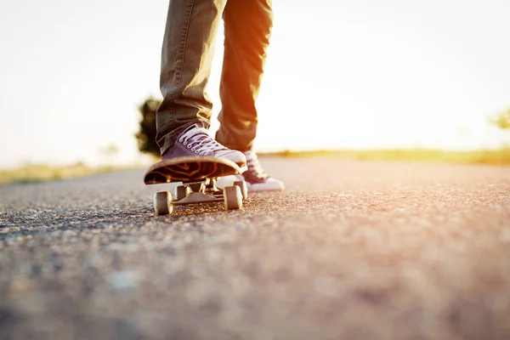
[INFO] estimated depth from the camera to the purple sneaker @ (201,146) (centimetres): 150.4
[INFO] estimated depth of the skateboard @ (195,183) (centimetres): 157.7
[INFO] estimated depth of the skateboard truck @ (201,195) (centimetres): 153.1
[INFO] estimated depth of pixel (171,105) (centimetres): 154.3
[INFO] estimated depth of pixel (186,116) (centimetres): 154.9
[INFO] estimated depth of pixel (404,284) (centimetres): 91.5
